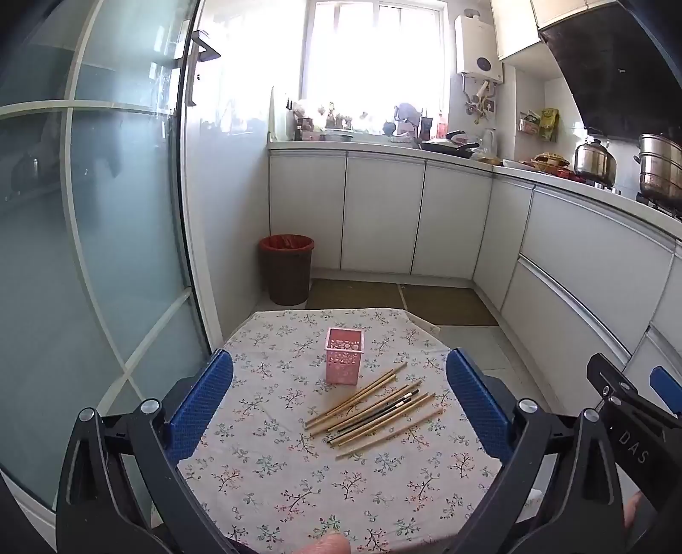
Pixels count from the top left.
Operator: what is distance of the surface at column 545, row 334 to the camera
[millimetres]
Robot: 765 millimetres
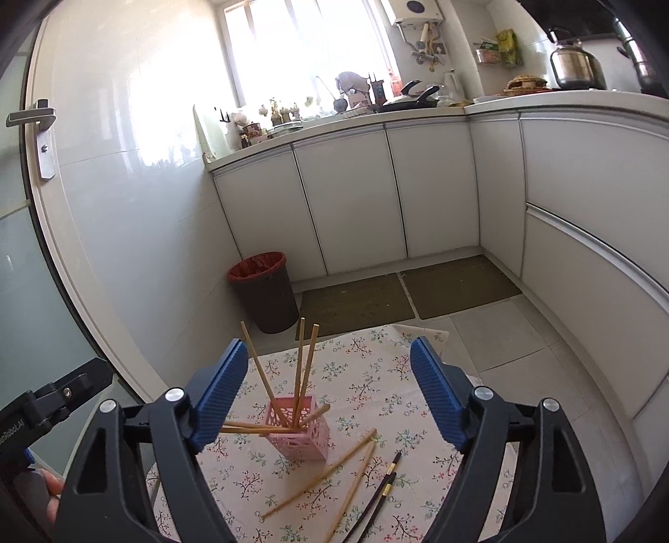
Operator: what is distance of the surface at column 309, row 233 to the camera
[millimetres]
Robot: 1186 millimetres
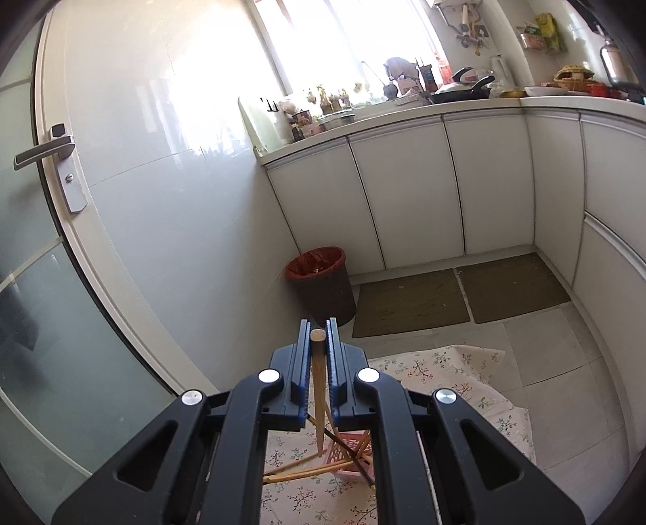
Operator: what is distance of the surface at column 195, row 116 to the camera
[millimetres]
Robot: 677 millimetres
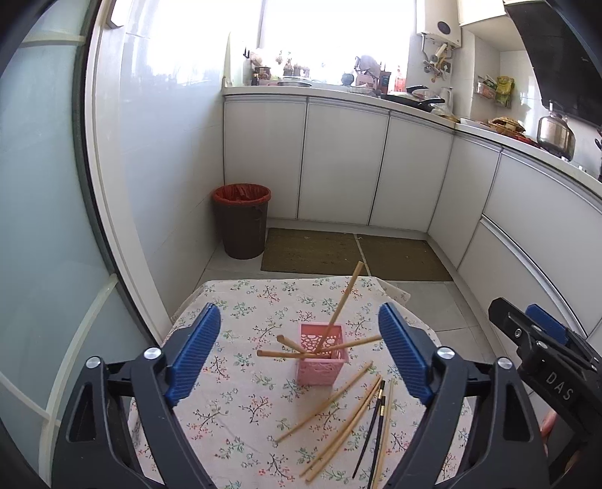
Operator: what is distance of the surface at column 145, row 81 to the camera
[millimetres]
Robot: 360 millimetres
